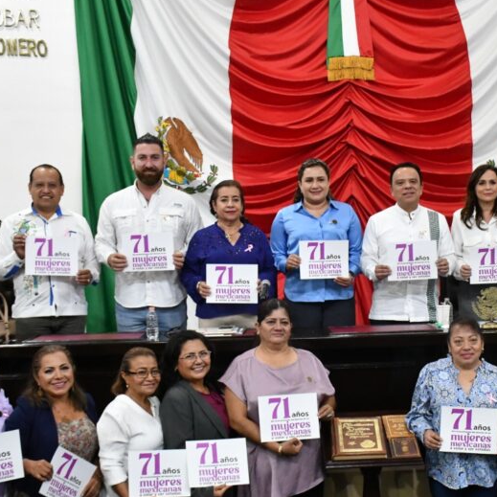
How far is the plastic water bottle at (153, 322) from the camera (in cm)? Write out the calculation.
Edge pixels: (152, 307), (152, 341)
Real span ≈ 18.4 cm
Apparent span = 341 - 307 = 34 px
Focal length ≈ 900 px
Distance = focal length · real span / apparent span = 900 · 18.4 / 34 = 487.1 cm
